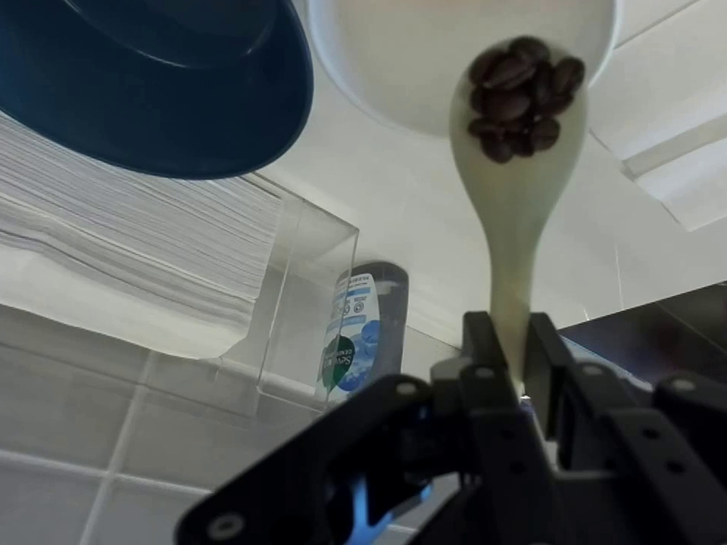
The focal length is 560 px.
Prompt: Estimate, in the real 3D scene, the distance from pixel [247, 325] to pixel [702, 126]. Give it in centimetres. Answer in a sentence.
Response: It comes to 32.2 cm.

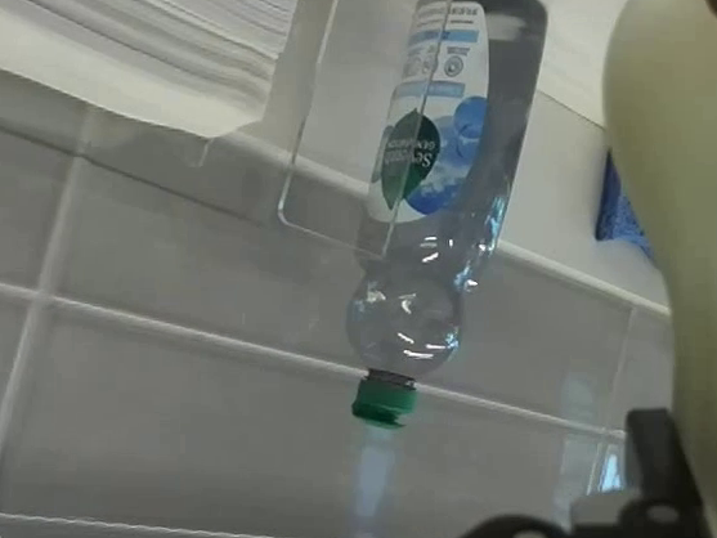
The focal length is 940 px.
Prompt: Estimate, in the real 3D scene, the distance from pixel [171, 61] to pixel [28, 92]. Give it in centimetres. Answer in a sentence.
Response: It comes to 10.8 cm.

